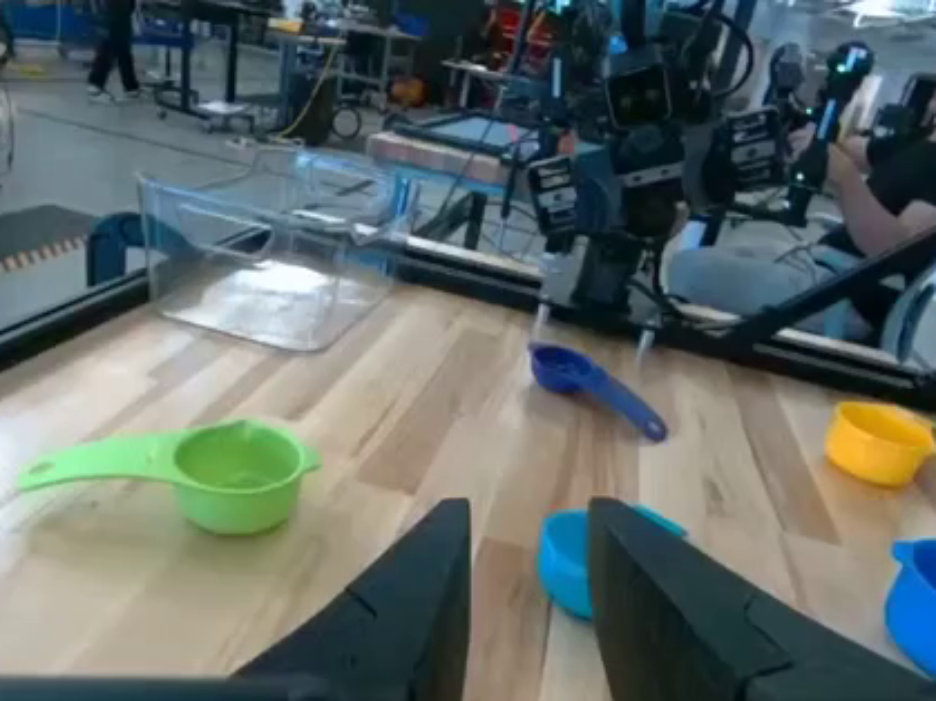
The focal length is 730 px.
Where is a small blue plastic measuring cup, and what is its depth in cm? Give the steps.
Location: (568, 371)
Opposite edges: (533, 356), (658, 416)
Span in pixels = sqrt((658 - 533)**2 + (416 - 356)**2) = 139 px
Real span ~ 10.9 cm
Depth = focal length * real span / span in pixels = 730 * 10.9 / 139 = 57.2 cm
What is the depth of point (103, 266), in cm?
63.8
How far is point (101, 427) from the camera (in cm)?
41.9
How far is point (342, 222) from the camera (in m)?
0.53
